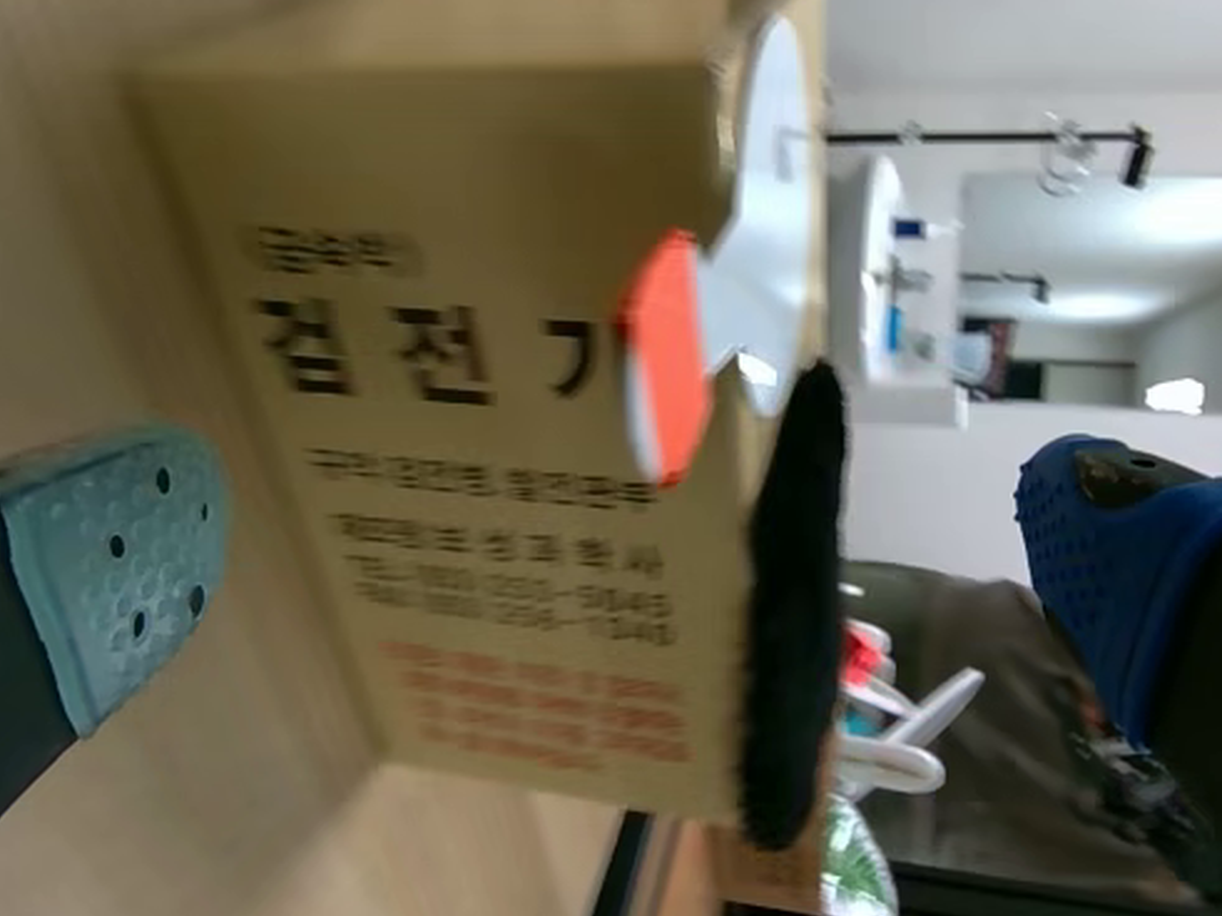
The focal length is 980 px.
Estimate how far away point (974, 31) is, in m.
2.16
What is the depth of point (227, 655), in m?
0.19
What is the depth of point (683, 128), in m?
0.14
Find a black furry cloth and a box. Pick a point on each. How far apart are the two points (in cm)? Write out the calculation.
Black furry cloth: at (792, 616), depth: about 18.9 cm
Box: at (434, 170), depth: about 15.1 cm
Offset across the image: about 9.6 cm
Depth offset = 18.9 - 15.1 = 3.8 cm
Total distance = sqrt(offset across the image^2 + depth offset^2) = sqrt(9.6^2 + 3.8^2) = 10.3 cm
